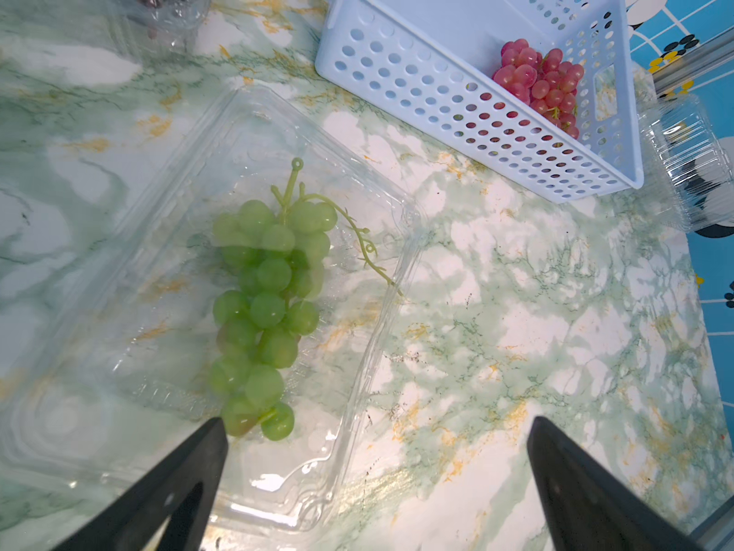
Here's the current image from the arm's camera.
Relative to point (93,315), point (264,178) is further back by 49 millimeters.
The distance from the camera to point (359,405) is 227 millimeters.
Measured from the camera, the closer of point (551,449) and point (81,202) is point (551,449).
The distance from the camera to point (585,471) is 71 millimeters.
Point (686,524) has a depth from the camera of 409 millimeters.
